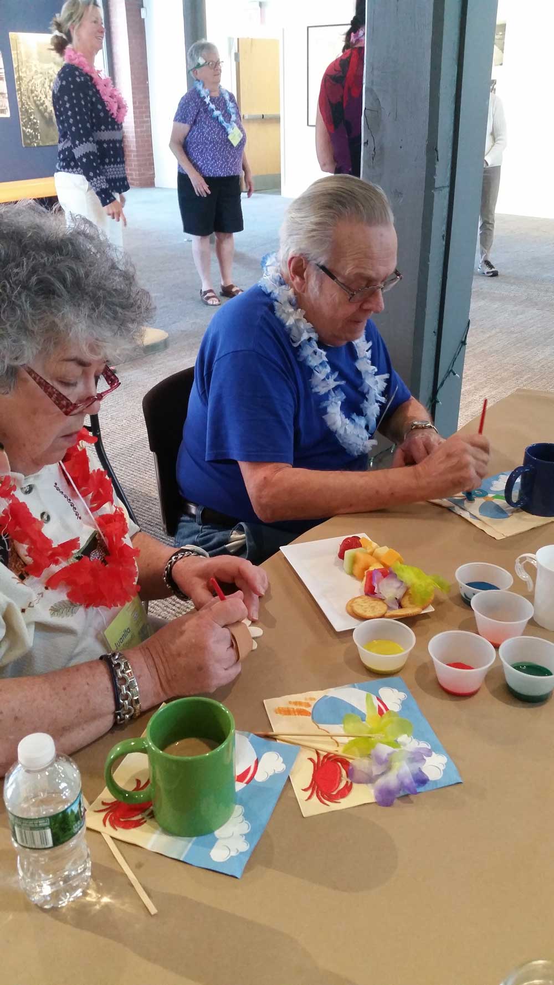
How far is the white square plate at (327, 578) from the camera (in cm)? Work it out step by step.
Endpoints: (312, 541), (344, 631)
Real size ≈ 16.1 cm
Size in pixels = √((344 - 312)² + (631 - 541)²) = 96 px
Focal length ≈ 760 px
Depth = focal length · real size / size in pixels = 760 · 16.1 / 96 = 127.5 cm
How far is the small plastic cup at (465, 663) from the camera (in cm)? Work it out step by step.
Endpoints: (429, 654), (495, 654)
Real size ≈ 9.3 cm
Size in pixels = 495 - 429 = 66 px
Depth = focal length · real size / size in pixels = 760 · 9.3 / 66 = 107.1 cm
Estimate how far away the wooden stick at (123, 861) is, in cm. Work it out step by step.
Endpoints: (87, 807), (151, 916)
Real size ≈ 12.9 cm
Size in pixels = √((151 - 87)² + (916 - 807)²) = 126 px
Depth = focal length · real size / size in pixels = 760 · 12.9 / 126 = 77.8 cm
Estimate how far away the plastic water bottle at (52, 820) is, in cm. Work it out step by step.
Endpoints: (32, 733), (59, 908)
Real size ≈ 17.6 cm
Size in pixels = √((59 - 32)² + (908 - 733)²) = 177 px
Depth = focal length · real size / size in pixels = 760 · 17.6 / 177 = 75.6 cm
